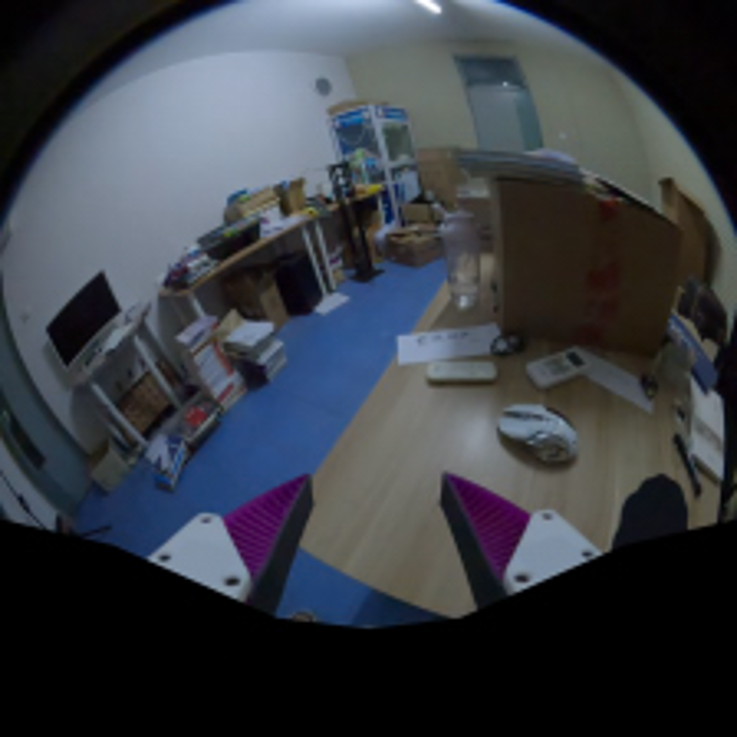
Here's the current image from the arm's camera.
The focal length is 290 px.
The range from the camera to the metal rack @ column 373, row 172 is 2.8 m.
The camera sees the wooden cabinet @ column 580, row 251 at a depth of 0.3 m.
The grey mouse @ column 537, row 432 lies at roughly 0.3 m from the camera.
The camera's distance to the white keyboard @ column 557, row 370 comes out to 0.4 m.
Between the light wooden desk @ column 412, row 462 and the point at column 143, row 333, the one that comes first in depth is the light wooden desk @ column 412, row 462.
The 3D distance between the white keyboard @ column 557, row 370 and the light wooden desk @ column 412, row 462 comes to 0.3 m.
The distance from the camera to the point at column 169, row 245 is 1.6 m.
